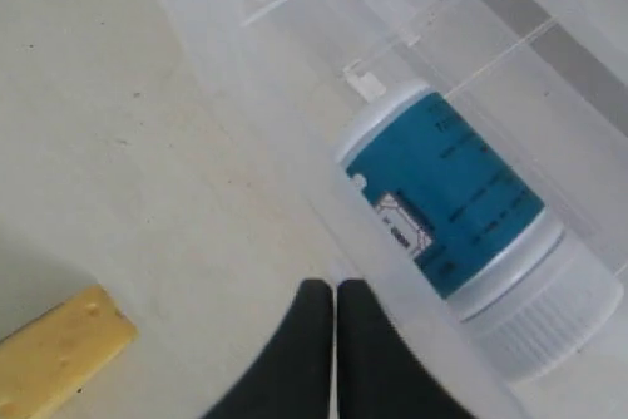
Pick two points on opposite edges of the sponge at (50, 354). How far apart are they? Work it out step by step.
Physical size ~ 3.9 cm
Edges: (27, 323), (78, 392)
Size in pixels = sqrt((78 - 27)**2 + (392 - 323)**2) = 86 px
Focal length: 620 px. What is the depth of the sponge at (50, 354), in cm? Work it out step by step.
Distance from the camera = focal length * physical size / size in pixels = 620 * 3.9 / 86 = 28.1 cm
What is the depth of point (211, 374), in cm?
30.5
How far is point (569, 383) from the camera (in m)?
0.322
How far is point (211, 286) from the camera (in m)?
0.319
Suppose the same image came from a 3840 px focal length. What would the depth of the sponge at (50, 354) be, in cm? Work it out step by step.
Distance from the camera = focal length * physical size / size in pixels = 3840 * 3.9 / 86 = 174.1 cm
